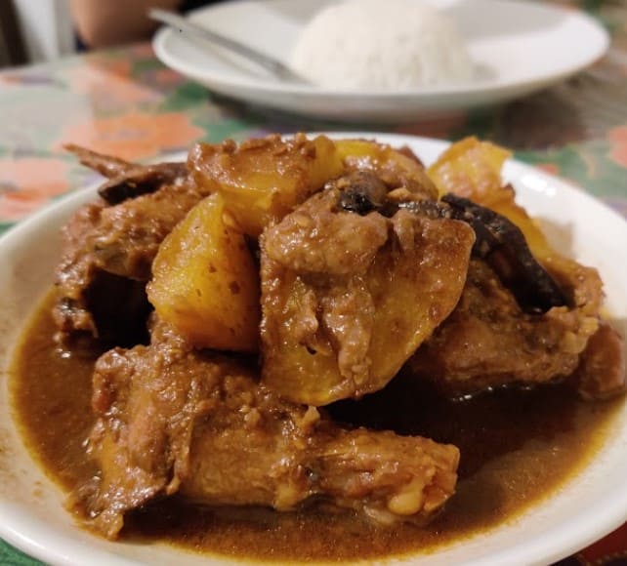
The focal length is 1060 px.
Question: Straight-line distance, the metal spoon located at <225, 43> to the potato chunk located at <353, 296>?
Answer: 32.3 cm

Question: How far back from the curry dish on plate located at <311, 349> is the metal spoon located at <225, 43> along the optical axis?
Answer: 28.9 cm

Question: Distance of the chicken piece located at <241, 445> from the lens?
Answer: 25.1 cm

Question: How far away does the potato chunk located at <353, 296> sit from the point where this was shot?
Answer: 25.0 cm

Question: Find the depth of the surface at <247, 390>.
Answer: 25.7 cm

